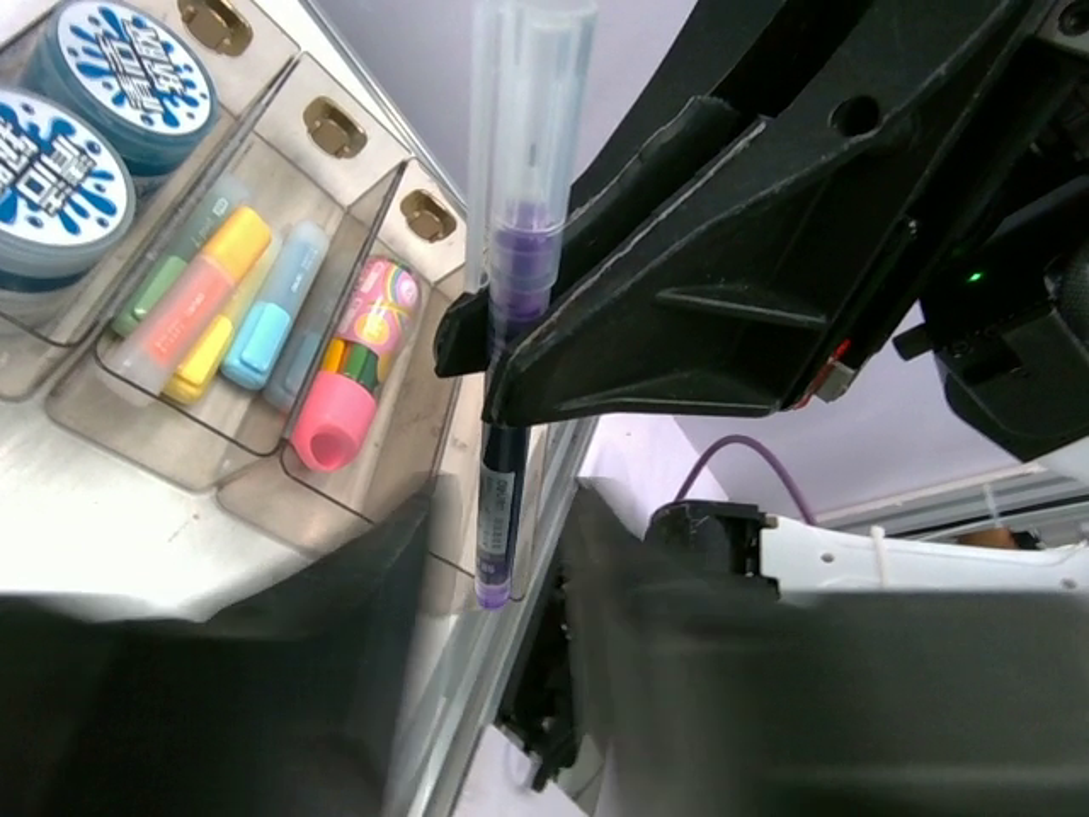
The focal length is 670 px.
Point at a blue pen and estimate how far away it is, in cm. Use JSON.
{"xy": [266, 327], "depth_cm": 34.1}
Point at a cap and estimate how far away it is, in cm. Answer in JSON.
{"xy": [337, 409], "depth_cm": 33.0}
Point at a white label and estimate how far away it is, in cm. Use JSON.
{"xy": [62, 179], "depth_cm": 23.3}
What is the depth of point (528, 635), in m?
0.434
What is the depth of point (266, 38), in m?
0.367
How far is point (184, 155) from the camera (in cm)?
28.8
